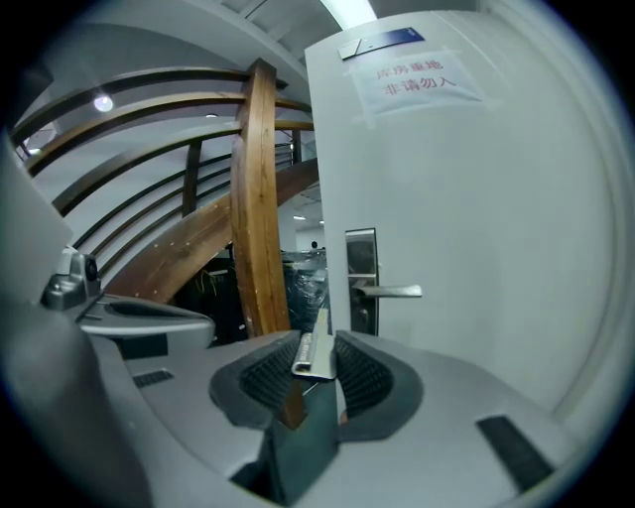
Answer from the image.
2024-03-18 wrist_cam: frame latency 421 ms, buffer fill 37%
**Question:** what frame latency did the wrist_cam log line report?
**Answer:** The log reported a frame latency of 421 ms.

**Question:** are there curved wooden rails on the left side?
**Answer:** Yes, curved wooden rails.

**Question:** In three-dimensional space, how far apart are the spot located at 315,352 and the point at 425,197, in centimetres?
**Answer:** It's about 31.8 cm.

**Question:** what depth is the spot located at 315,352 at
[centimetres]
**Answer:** The camera is 9.7 cm from the spot located at 315,352.

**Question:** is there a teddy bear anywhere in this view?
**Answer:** No, no teddy bear.

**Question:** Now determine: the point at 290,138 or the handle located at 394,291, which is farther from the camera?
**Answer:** That would be the point at 290,138.

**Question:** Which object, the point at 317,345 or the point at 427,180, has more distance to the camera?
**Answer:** That would be the point at 427,180.

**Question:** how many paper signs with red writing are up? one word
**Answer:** One

